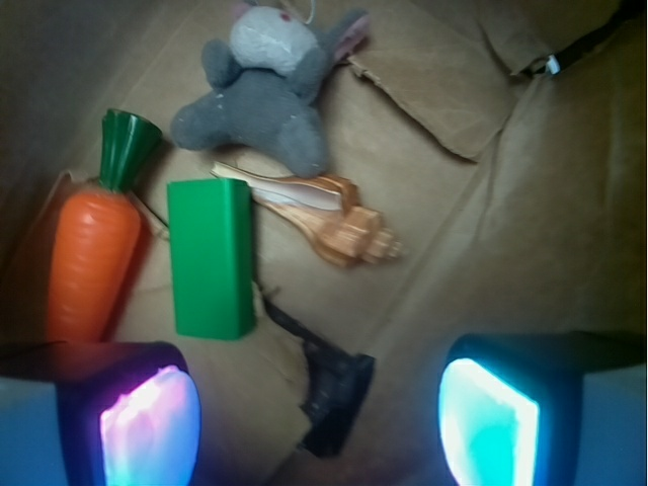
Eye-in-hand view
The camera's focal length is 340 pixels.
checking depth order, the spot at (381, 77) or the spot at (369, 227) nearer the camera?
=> the spot at (369, 227)
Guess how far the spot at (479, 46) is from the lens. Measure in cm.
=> 15.1 cm
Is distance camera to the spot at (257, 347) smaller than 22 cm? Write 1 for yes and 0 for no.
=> 1
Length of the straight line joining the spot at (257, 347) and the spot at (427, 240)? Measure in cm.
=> 9.0 cm
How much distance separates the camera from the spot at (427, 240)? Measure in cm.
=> 15.1 cm
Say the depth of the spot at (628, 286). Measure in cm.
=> 8.3 cm
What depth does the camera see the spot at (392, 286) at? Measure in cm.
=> 15.0 cm
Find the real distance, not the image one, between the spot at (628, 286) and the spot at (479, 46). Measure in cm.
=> 12.7 cm
